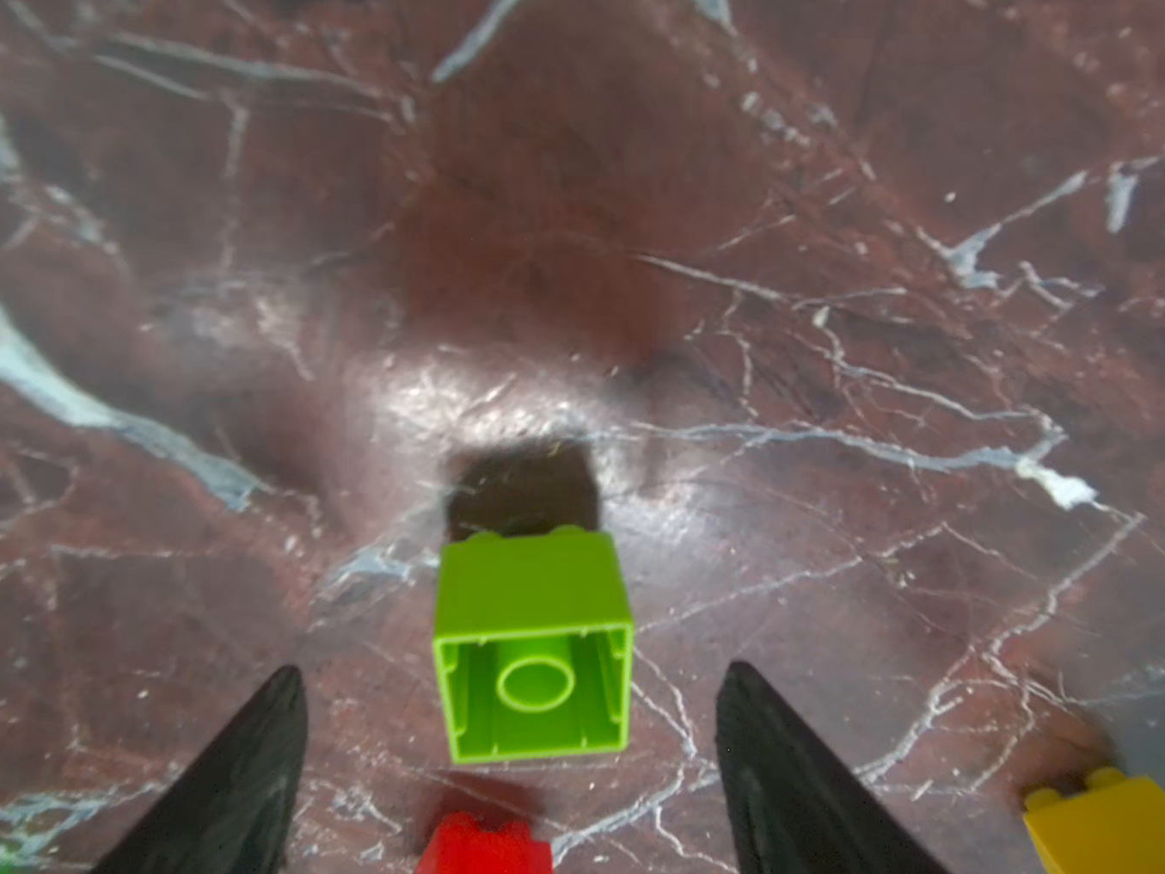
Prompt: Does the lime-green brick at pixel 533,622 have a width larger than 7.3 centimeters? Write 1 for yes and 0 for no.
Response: 0

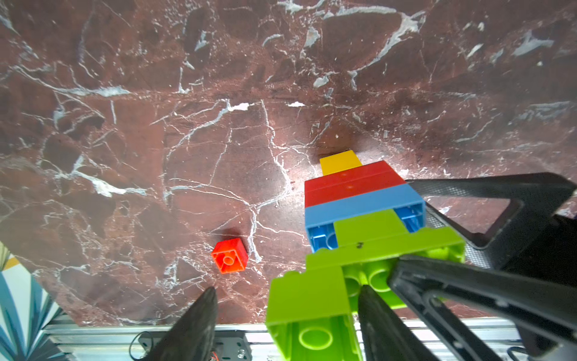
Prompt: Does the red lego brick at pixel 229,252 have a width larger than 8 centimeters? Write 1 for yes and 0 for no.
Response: 0

